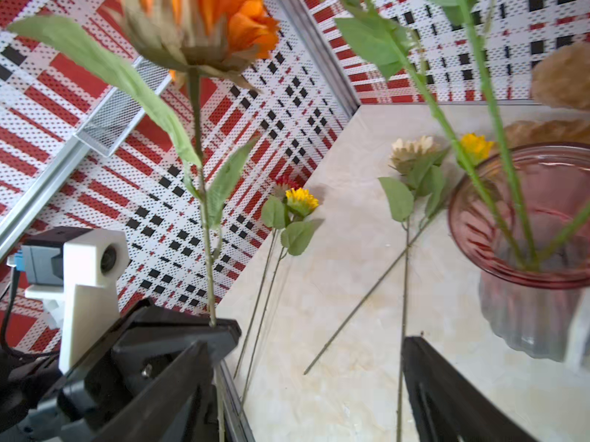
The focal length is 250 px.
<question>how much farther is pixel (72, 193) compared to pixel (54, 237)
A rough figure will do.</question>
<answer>Depth-wise, pixel (72, 193) exceeds pixel (54, 237) by 33 centimeters.</answer>
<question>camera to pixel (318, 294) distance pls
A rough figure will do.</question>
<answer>Judging by eye, pixel (318, 294) is 49 centimeters from the camera.</answer>
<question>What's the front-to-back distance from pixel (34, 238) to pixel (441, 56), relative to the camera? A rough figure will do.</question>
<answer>Pixel (441, 56) sits deeper in the scene than pixel (34, 238), by 32 centimeters.</answer>
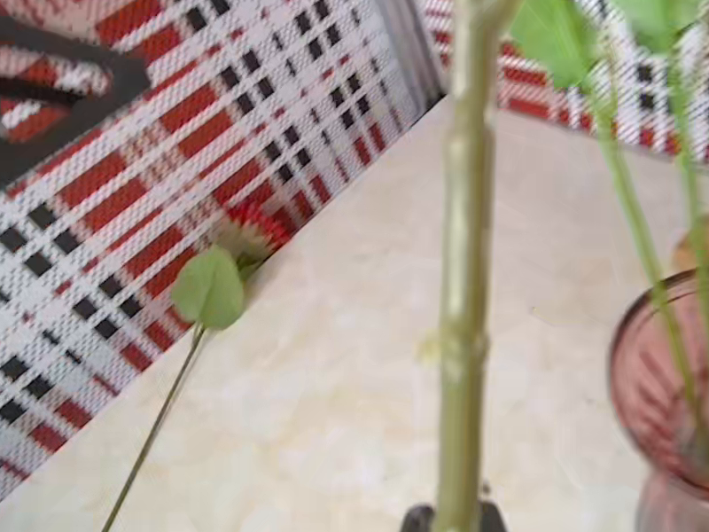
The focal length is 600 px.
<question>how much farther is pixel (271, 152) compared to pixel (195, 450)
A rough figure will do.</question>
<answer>Depth-wise, pixel (271, 152) exceeds pixel (195, 450) by 16 centimeters.</answer>
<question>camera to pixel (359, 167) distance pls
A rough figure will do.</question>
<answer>Judging by eye, pixel (359, 167) is 85 centimeters from the camera.</answer>
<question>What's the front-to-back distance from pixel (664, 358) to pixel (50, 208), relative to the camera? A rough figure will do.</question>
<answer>Pixel (50, 208) sits deeper in the scene than pixel (664, 358), by 38 centimeters.</answer>
